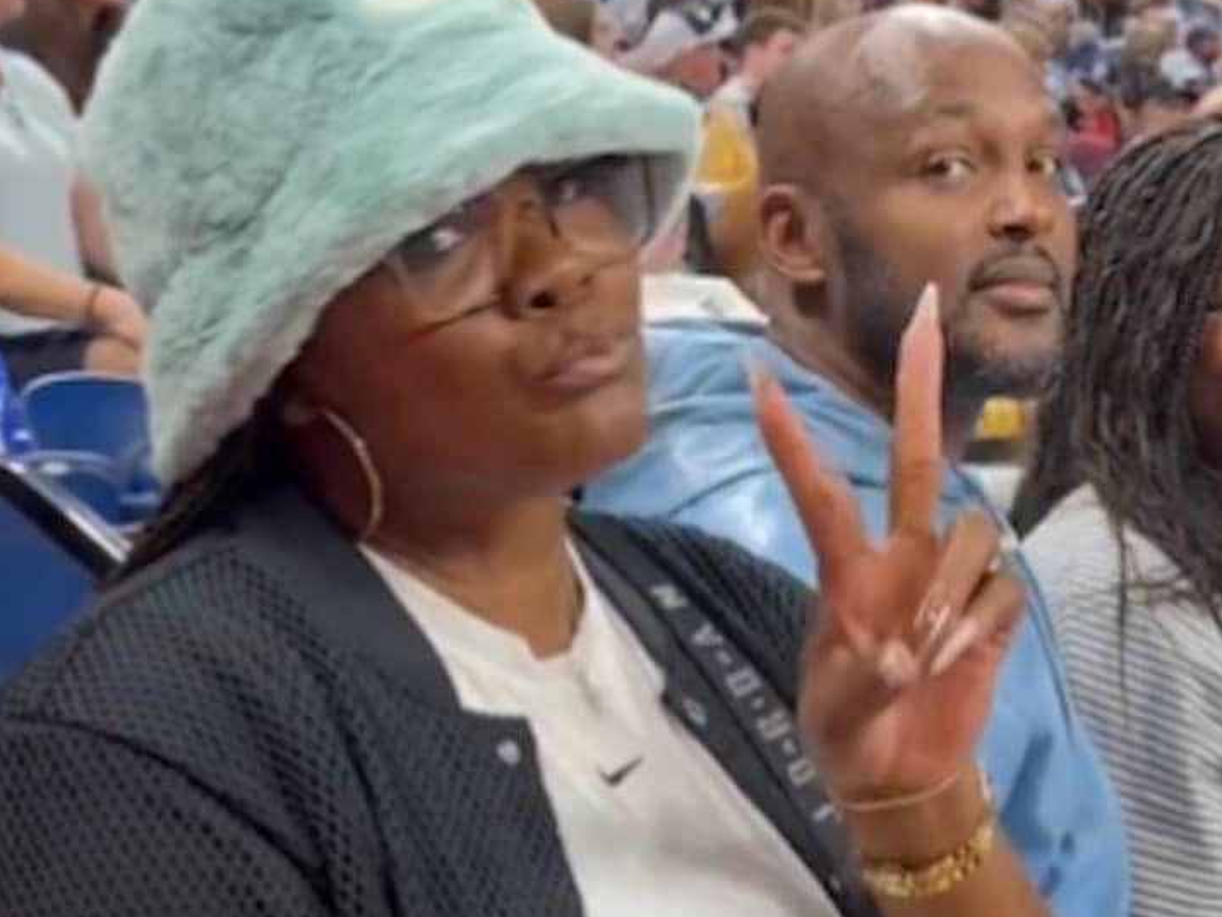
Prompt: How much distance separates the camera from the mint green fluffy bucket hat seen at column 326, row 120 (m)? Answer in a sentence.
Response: The camera sees the mint green fluffy bucket hat seen at column 326, row 120 at a depth of 1.843 meters.

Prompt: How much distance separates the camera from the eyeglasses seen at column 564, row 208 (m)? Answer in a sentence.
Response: The camera sees the eyeglasses seen at column 564, row 208 at a depth of 1.862 meters.

